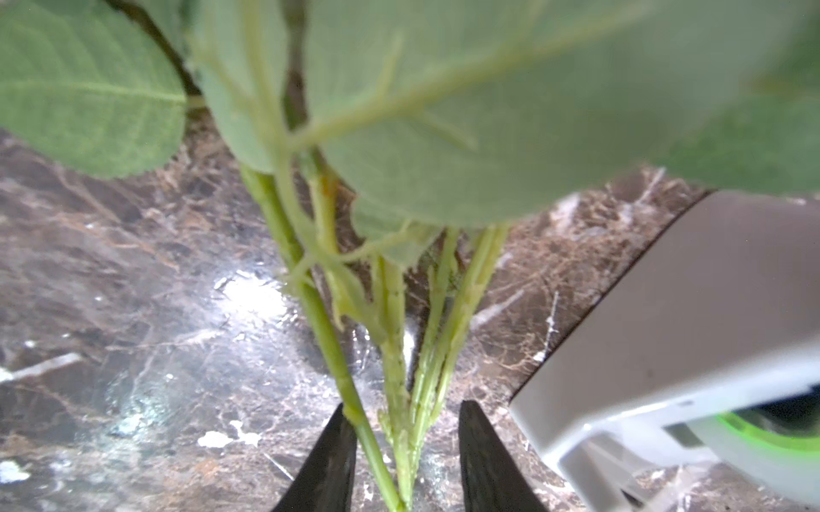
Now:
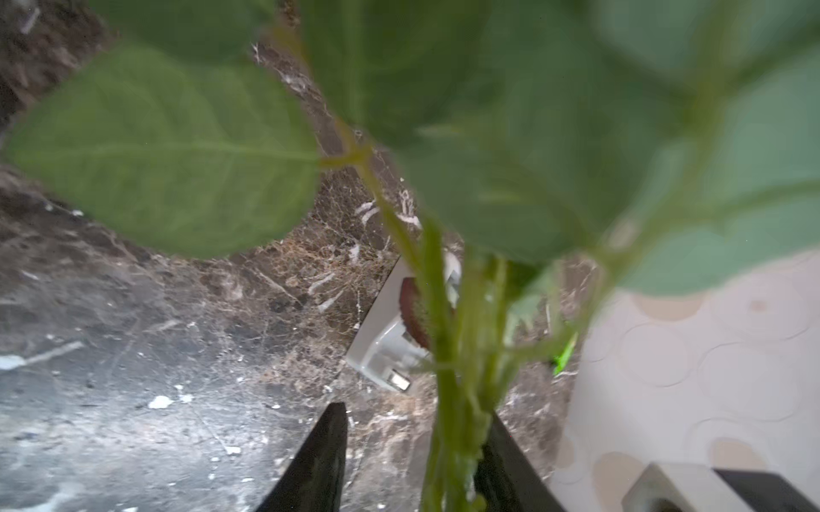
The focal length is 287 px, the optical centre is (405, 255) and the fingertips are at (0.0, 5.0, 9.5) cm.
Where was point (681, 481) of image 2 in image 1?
out of view
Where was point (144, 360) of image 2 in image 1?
[176, 386]
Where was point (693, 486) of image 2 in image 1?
out of view
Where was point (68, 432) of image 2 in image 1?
[104, 461]
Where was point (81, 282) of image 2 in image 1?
[38, 259]
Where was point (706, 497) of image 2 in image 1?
out of view
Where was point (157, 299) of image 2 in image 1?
[172, 293]
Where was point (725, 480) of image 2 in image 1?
out of view
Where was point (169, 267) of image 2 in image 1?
[180, 235]
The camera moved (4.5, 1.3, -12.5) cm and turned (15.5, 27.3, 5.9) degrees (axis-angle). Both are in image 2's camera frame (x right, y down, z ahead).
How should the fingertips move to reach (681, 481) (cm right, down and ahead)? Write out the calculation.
In image 1: out of view, so can't triangulate
Depth by eye ≈ 9.2 cm
Right of the camera ≈ 8.9 cm
Down from the camera ≈ 6.8 cm
From the fingertips = (right, down, depth) - fingertips = (8.9, 6.8, 9.2) - (0.0, 5.0, 9.5) = (8.9, 1.8, -0.3) cm
Between the fingers? no
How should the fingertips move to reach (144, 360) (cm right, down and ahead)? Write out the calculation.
In image 1: (176, 386)
Lens distortion: small
Corrected for the turn = (176, 386) rotated by (-15.5, -27.3, -5.9) degrees = (-413, 825)
Disparity in x = -413 - 144 = -557 px
Pixels from centre = -413 - 405 = -818 px
Depth = (focal length · move right - pixels from centre · move ahead) / disparity = (287 · 4.5 - (-818) · (-12.5)) / (-557) = (1291.5 - 10225) / (-557) = -8933.5 / (-557) = 16.0 cm
Right of the camera ≈ -14.6 cm
Down from the camera ≈ 5.5 cm
From the fingertips = (right, down, depth) - fingertips = (-14.6, 5.5, 16.0) - (0.0, 5.0, 9.5) = (-14.6, 0.5, 6.5) cm
Between the fingers? no
